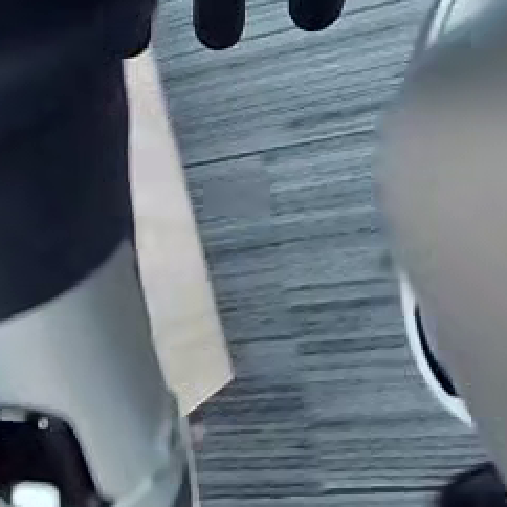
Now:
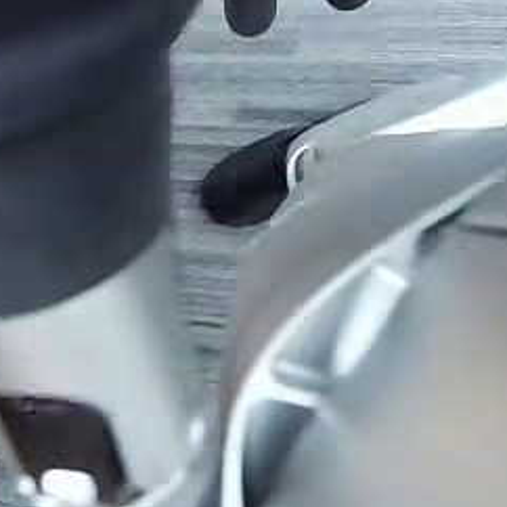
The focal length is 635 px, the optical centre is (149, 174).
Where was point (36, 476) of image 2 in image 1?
on the gripper
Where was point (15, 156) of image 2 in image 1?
on the gripper
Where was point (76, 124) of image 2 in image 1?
on the gripper
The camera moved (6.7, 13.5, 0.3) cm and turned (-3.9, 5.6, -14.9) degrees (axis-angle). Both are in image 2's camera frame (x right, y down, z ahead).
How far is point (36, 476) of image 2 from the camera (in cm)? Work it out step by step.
Same point in image 1: it moves with the camera, so can't triangulate
Depth by eye: about 8.0 cm
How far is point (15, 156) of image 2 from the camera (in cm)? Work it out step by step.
Same point in image 1: it moves with the camera, so can't triangulate
Depth by eye: about 5.2 cm
